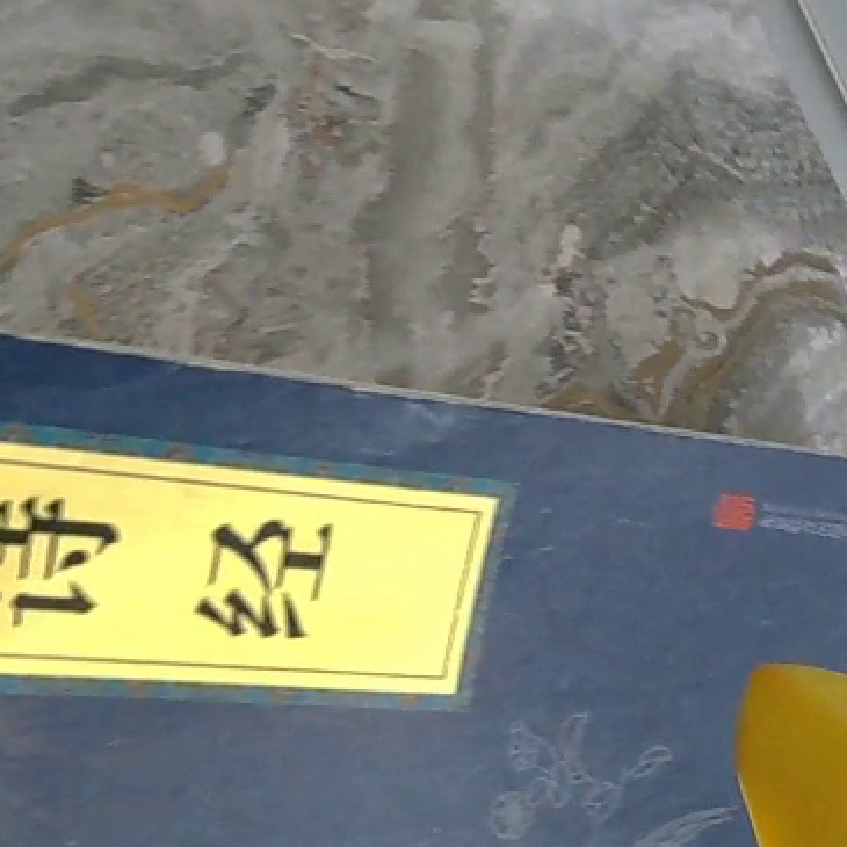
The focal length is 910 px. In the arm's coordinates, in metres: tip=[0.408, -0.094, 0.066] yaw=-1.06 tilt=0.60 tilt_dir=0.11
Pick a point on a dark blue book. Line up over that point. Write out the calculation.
Dark blue book: at (314, 653)
Spot straight below the gripper: (295, 659)
Error right in the picture ~ 0.003 m
Error up in the picture ~ 0.001 m
Picture right, in the arm's axes = (cos(yaw), sin(yaw)) = (cos(-1.06), sin(-1.06)) = (0.489, -0.872)
Picture up, in the arm's axes = (-sin(yaw), cos(yaw)) = (0.872, 0.489)
Move = error right * picture right + error up * picture up = 0.003 * (0.489, -0.872) + 0.001 * (0.872, 0.489) = (0.002, -0.002) m
Target = tip + move = (0.408, -0.094) + (0.002, -0.002) = (0.410, -0.096) m
Length of the move = sqrt(0.002**2 + (-0.002)**2) = 0.003 m
Lined up to begin with (within 0.02 m)? 0.003 < 0.02, so yes
